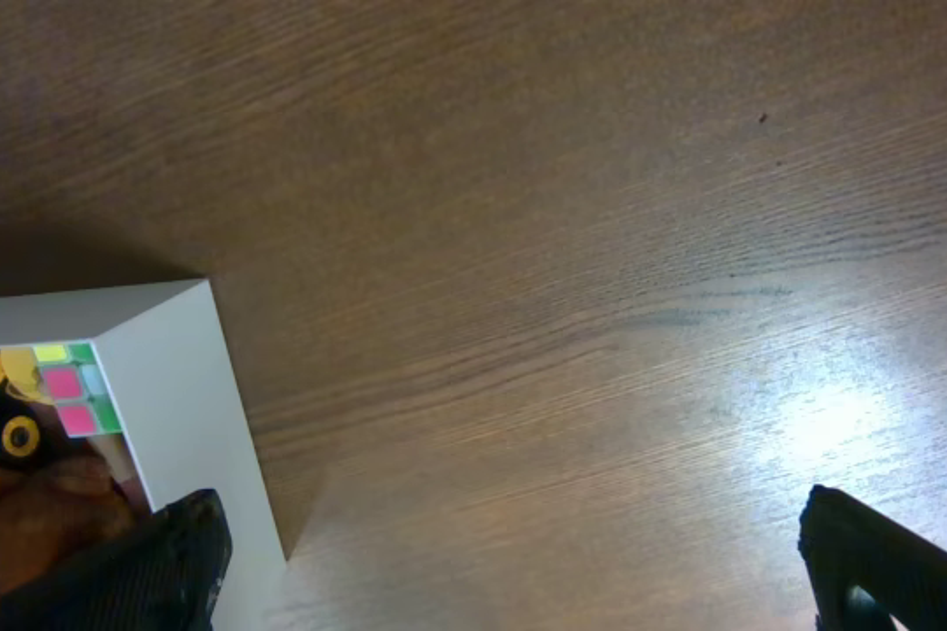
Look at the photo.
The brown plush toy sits 314 millimeters from the gripper's fingertips.
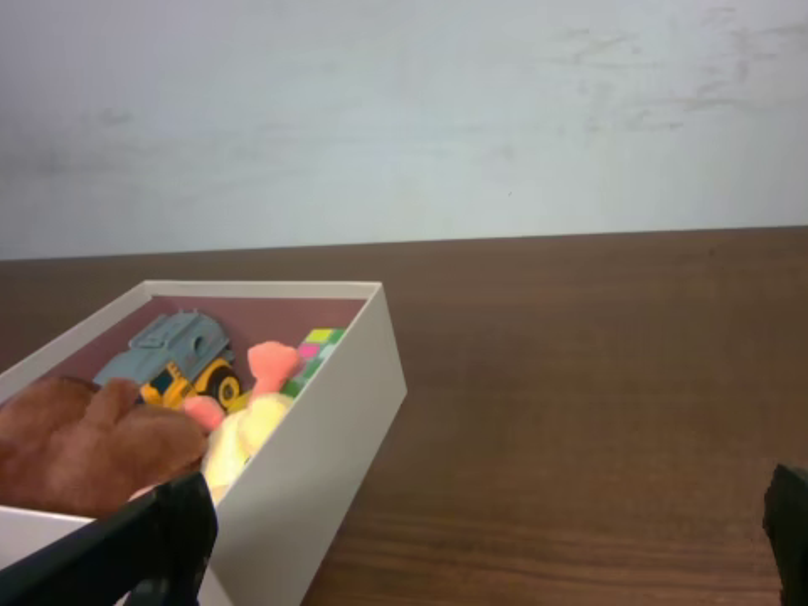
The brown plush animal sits 269 millimeters from the gripper's fingertips.
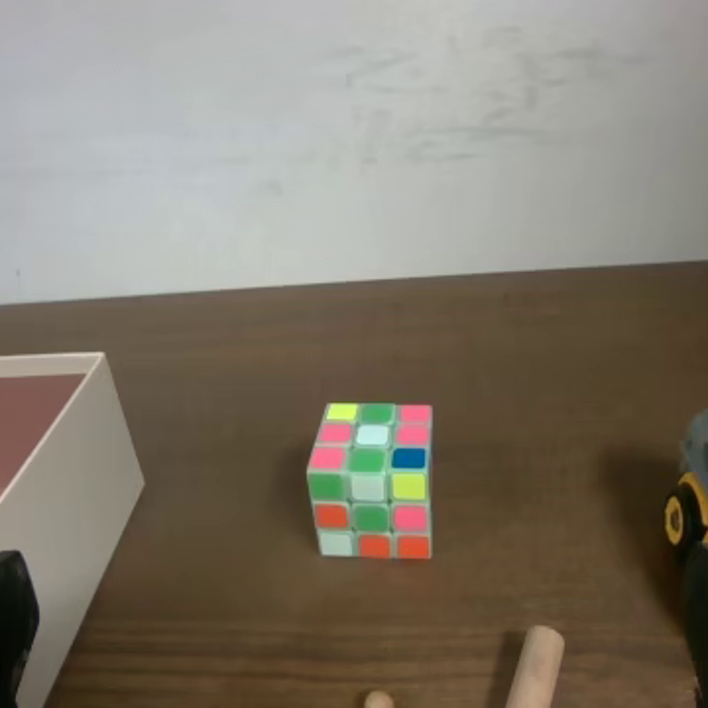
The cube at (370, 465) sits 203 millimeters from the gripper's fingertips.
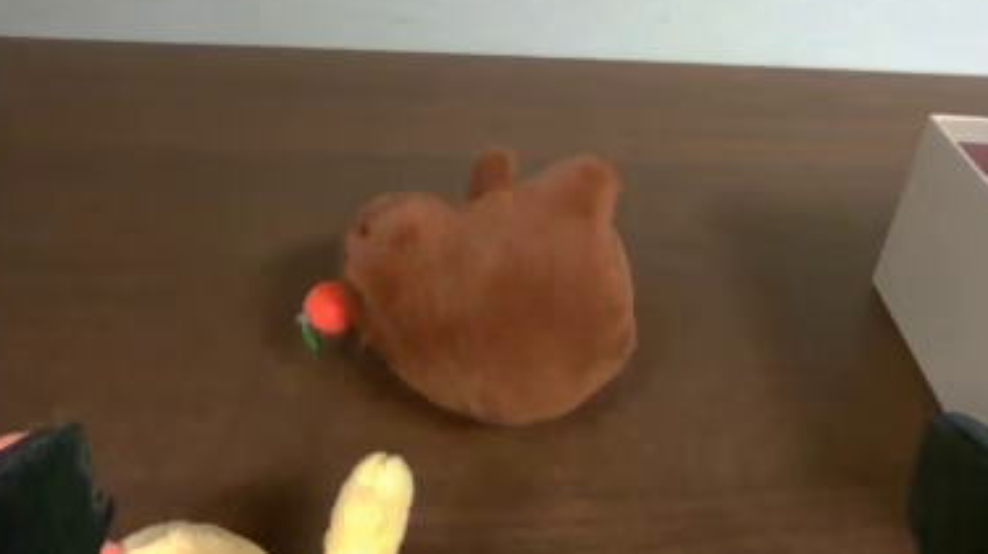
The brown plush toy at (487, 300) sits 203 millimeters from the gripper's fingertips.
